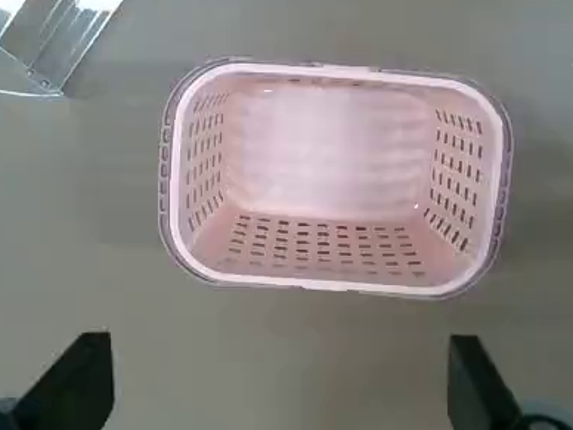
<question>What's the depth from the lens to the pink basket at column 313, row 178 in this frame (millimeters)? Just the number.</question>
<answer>666</answer>
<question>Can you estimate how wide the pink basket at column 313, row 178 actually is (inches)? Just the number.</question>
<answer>7.8</answer>
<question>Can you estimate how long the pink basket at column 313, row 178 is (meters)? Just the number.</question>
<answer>0.297</answer>
